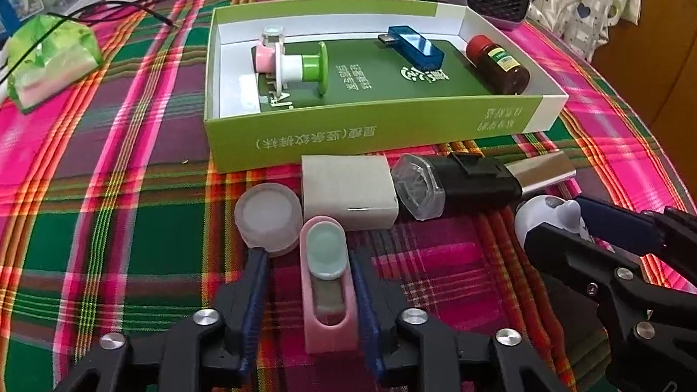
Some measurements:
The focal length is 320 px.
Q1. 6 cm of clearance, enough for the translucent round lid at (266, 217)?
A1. yes

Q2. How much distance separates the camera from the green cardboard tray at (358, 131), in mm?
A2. around 151 mm

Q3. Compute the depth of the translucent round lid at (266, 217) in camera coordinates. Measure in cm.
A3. around 12.3 cm

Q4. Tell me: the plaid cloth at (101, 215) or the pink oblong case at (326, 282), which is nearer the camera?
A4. the pink oblong case

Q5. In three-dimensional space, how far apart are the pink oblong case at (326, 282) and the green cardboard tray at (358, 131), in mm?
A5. around 77 mm

